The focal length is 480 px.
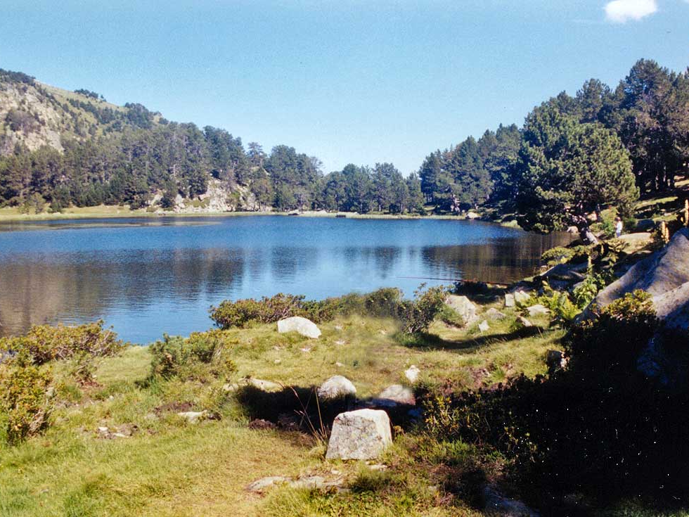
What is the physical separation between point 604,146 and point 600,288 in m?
33.3

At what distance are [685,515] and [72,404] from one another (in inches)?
428

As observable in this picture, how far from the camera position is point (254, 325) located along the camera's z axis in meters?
19.5

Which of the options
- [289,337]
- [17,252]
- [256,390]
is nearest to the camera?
[256,390]

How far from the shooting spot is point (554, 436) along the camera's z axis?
648 cm

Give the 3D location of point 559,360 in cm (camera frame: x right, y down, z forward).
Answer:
(443, 210, 985)

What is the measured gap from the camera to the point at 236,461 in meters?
7.10

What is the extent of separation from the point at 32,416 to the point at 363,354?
809 cm

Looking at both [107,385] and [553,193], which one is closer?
[107,385]

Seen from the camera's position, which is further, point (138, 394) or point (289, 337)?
point (289, 337)

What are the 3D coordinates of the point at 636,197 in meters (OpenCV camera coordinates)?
(27.58, -5.77, 45.22)

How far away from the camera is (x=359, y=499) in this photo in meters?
5.67

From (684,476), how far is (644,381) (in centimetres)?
194

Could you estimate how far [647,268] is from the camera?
12.2 m

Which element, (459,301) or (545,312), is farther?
(459,301)

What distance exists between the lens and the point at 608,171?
1679 inches

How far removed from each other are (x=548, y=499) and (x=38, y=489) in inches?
256

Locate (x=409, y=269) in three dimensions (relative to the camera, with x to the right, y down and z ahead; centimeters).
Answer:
(671, 110, 4955)

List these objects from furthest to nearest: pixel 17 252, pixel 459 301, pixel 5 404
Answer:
1. pixel 17 252
2. pixel 459 301
3. pixel 5 404

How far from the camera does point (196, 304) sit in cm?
3338

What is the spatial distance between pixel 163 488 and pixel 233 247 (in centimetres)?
6403

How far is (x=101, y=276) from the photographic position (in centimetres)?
4355

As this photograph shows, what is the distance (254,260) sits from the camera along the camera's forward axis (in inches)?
2203
